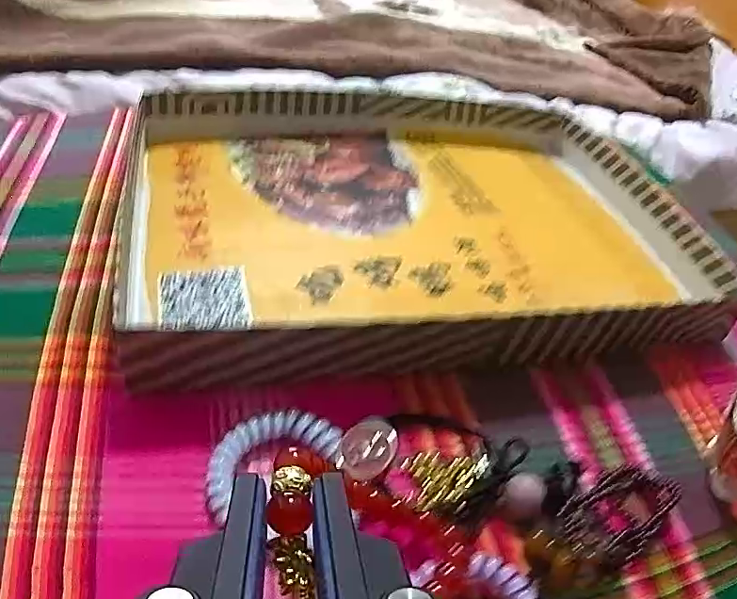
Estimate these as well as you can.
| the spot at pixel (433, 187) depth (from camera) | 35.8 cm |
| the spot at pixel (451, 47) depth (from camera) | 88.1 cm |
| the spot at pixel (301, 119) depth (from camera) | 38.9 cm |
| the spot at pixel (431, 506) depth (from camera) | 18.5 cm |
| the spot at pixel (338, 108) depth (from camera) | 39.2 cm |
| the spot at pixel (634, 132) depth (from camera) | 76.9 cm |
